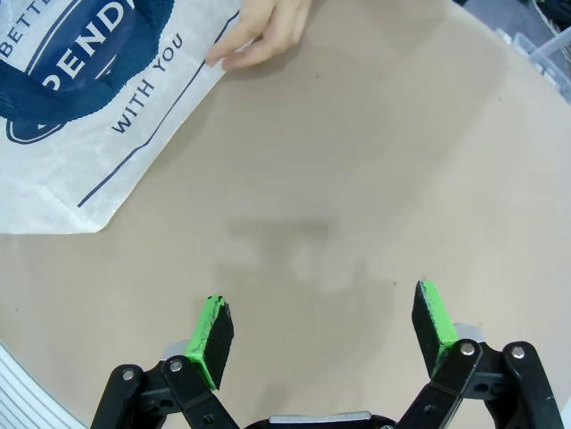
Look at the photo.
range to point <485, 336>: 25.8 centimeters
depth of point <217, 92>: 26.8 centimeters
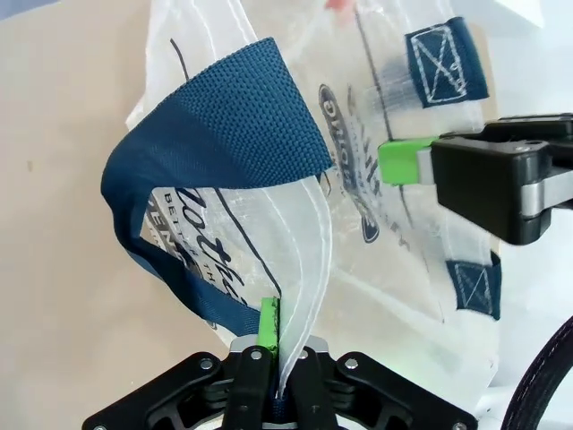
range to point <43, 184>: 30.9 centimeters
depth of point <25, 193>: 30.0 centimeters
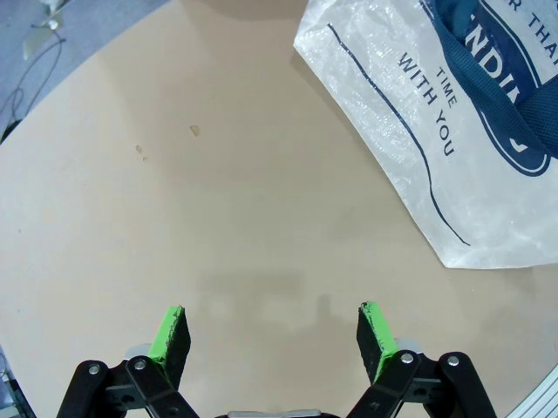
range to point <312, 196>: 28.2 centimeters
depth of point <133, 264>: 28.6 centimeters
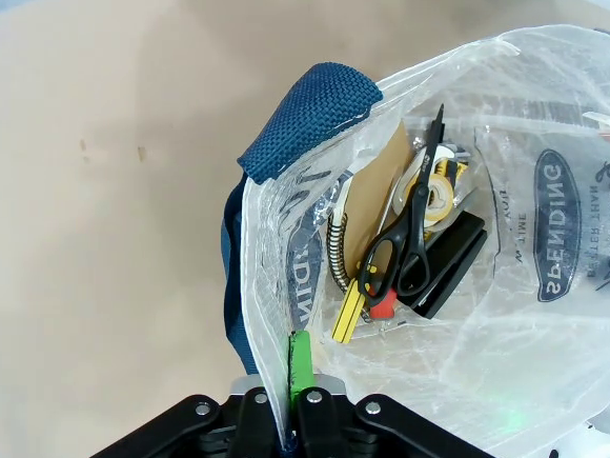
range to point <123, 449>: 7.2 centimeters
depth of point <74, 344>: 34.3 centimeters
